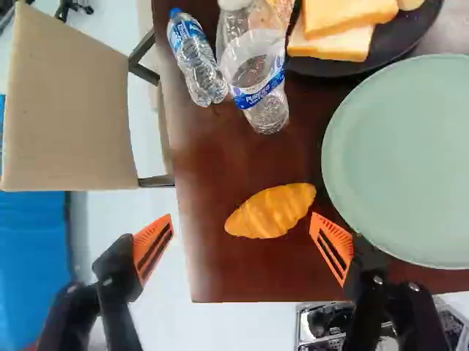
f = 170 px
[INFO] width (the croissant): 66 mm
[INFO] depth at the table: 284 mm
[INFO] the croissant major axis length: 130 mm
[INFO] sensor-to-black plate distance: 222 mm
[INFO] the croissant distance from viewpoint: 228 mm
